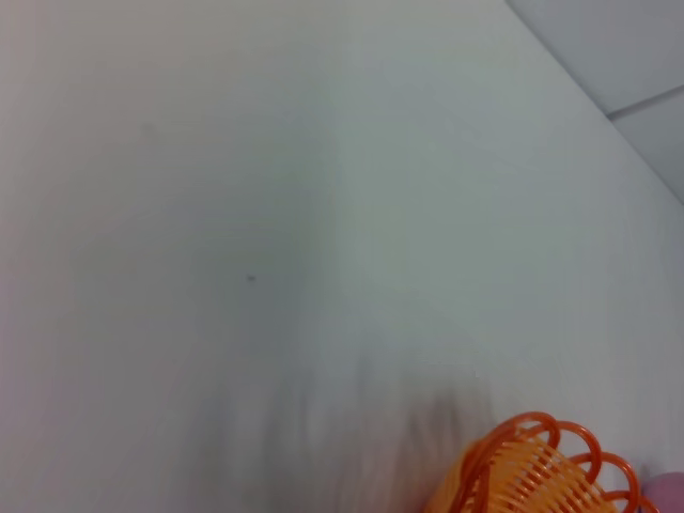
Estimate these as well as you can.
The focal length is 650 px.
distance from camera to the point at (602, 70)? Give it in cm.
46.4
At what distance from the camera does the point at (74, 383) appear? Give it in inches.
5.6
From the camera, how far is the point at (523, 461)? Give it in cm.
22.9
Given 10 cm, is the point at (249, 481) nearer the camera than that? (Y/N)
N.
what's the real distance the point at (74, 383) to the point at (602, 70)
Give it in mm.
435
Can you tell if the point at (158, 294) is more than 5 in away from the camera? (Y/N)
Y.
